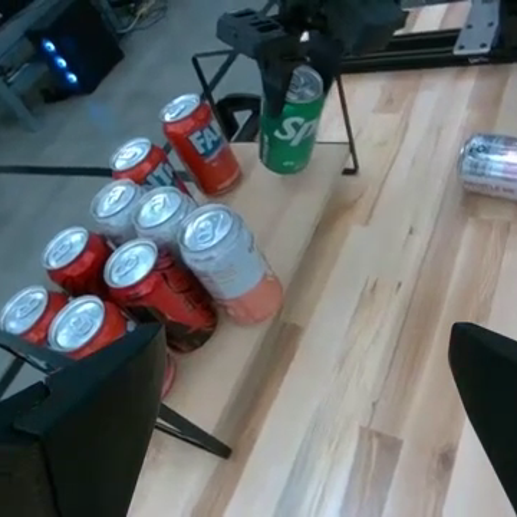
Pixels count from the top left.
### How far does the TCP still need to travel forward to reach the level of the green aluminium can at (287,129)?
42.0 cm

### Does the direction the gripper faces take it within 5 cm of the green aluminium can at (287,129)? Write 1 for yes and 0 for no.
1

